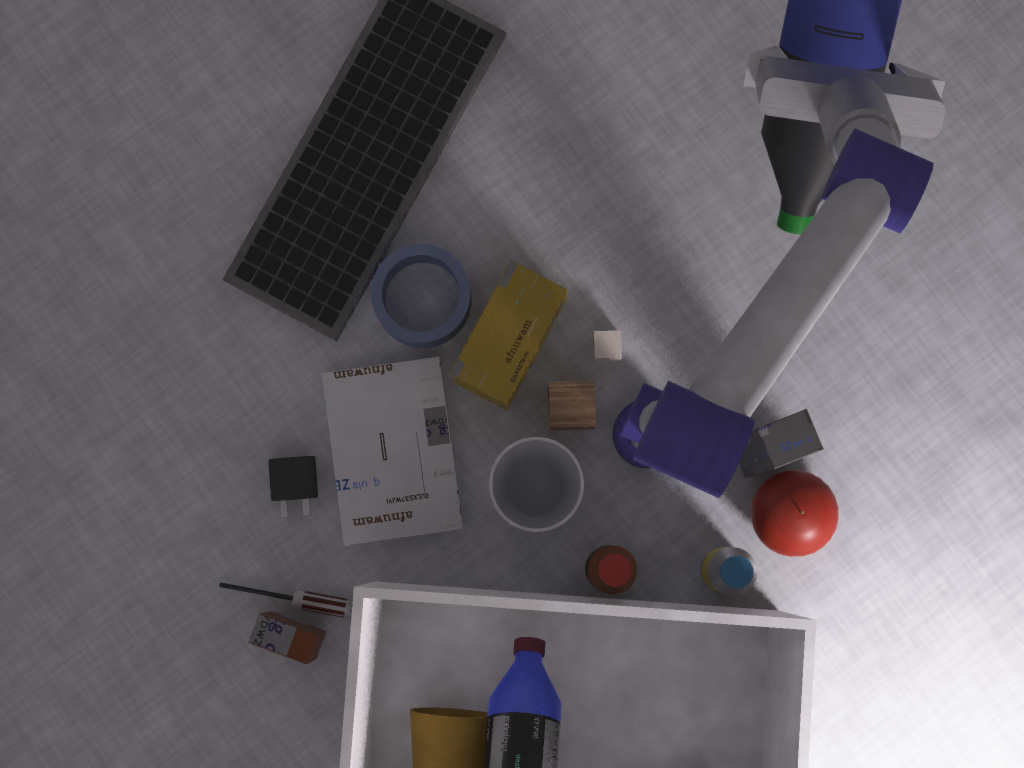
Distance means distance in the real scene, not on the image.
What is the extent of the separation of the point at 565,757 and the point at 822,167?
2.114 ft

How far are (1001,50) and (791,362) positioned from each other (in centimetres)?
38.7

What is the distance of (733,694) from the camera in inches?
66.65

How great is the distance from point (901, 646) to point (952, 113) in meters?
0.540

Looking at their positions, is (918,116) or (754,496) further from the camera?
(754,496)

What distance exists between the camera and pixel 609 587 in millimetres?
1602

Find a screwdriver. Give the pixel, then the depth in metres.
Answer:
(305, 600), 1.690 metres

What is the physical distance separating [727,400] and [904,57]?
0.852 meters

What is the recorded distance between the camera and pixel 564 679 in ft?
5.561

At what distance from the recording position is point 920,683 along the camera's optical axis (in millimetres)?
1696

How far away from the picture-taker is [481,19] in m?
1.748

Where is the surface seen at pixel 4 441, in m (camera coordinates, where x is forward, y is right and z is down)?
(1.723, -0.508, 0.058)

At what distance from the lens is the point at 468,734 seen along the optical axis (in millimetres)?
1615

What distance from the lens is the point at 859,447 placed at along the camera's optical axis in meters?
1.718

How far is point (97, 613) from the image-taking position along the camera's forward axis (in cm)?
170.7

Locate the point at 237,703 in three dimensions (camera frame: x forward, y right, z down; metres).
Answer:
(1.698, -0.271, 0.315)

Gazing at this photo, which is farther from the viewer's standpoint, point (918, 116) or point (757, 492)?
point (757, 492)

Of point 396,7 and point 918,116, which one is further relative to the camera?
point 396,7
